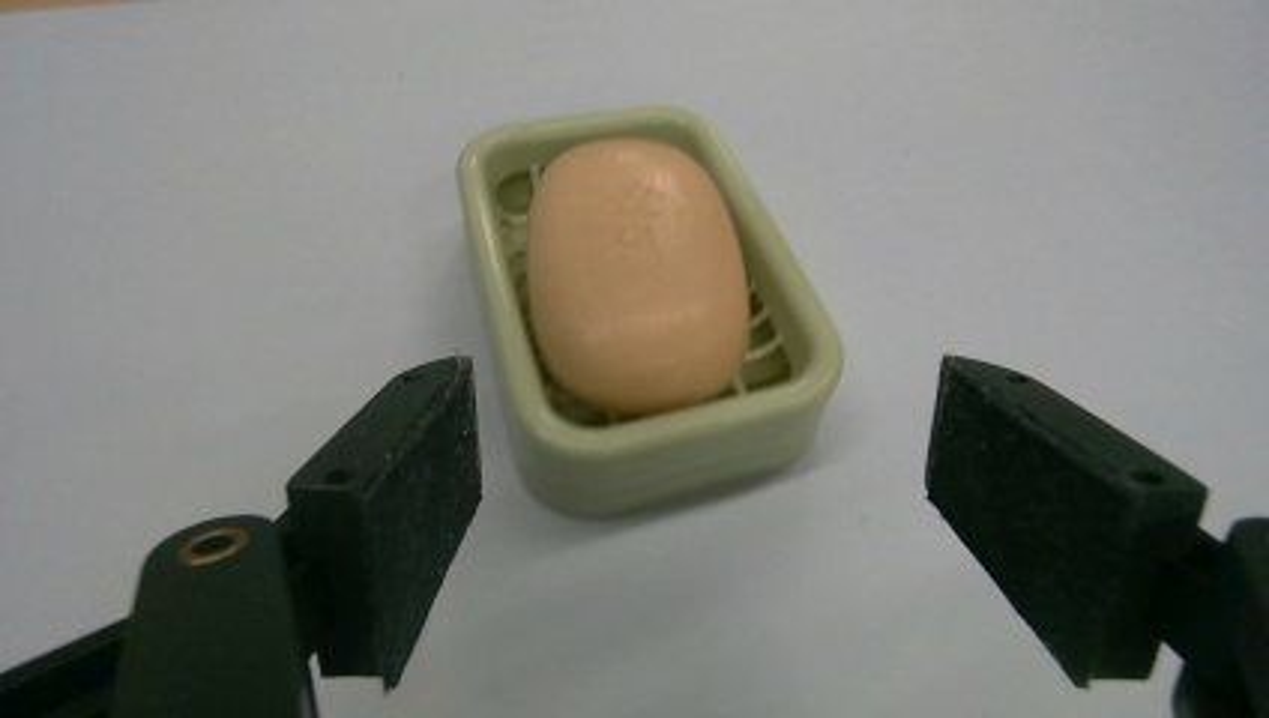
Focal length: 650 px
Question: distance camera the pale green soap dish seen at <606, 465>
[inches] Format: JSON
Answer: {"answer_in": 5.9}

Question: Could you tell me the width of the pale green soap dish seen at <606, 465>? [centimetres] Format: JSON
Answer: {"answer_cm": 8.5}

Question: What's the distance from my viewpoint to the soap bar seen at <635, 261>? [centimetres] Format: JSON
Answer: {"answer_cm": 16.2}

